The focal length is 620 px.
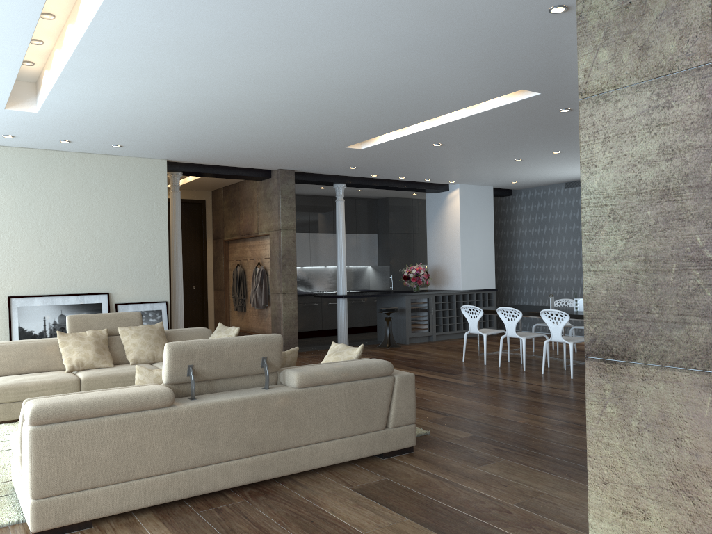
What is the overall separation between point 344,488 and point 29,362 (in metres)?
4.06

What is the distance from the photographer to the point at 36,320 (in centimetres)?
773

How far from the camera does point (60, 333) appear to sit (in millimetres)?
6463

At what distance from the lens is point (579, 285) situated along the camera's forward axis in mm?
11828

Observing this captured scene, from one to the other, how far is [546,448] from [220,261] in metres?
8.40

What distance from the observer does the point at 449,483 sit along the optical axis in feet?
12.8

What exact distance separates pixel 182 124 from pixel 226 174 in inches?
112

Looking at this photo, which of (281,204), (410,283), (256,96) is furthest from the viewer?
(410,283)

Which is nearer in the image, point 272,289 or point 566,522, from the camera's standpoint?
point 566,522

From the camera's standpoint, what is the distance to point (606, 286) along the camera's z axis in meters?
2.32

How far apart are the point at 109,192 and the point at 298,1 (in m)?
5.49

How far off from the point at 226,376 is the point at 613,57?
9.46ft

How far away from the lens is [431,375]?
785cm

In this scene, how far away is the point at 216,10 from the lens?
383cm

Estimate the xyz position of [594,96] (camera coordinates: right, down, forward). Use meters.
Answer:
(0.91, -0.65, 2.35)

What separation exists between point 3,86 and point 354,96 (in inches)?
120

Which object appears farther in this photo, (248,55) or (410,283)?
(410,283)

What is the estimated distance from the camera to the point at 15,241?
25.2 feet

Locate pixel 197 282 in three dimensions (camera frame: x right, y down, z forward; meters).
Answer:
(-3.11, 0.31, 12.06)

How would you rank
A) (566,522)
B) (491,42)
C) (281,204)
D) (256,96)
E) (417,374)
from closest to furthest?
(566,522) → (491,42) → (256,96) → (417,374) → (281,204)

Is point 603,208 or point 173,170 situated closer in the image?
point 603,208

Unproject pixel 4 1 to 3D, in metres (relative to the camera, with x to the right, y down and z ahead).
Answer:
(-2.08, -1.57, 3.65)

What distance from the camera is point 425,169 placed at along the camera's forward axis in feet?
33.1
